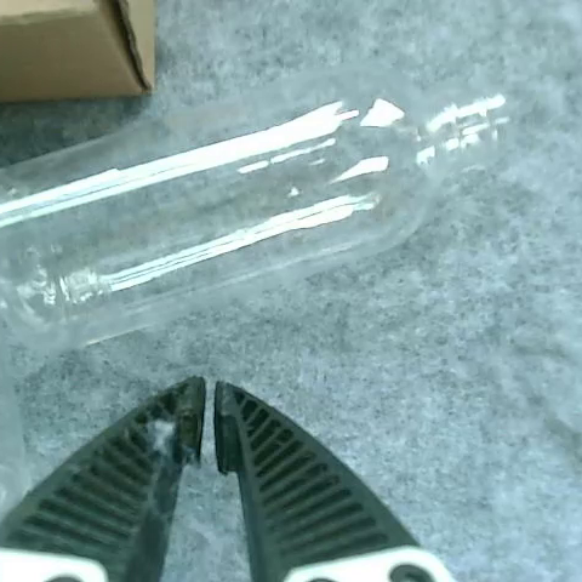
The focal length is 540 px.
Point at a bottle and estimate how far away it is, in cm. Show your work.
Pixel: (104, 237)
Edges: (217, 104), (274, 282)
Size in the image = √((274 - 217)² + (282 - 104)²) = 187 px
Real size ≈ 5.0 cm
Depth = focal length × real size / size in the image = 540 × 5.0 / 187 = 14.4 cm
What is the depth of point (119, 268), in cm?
14.1
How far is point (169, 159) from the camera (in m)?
0.14
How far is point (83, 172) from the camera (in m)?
0.14
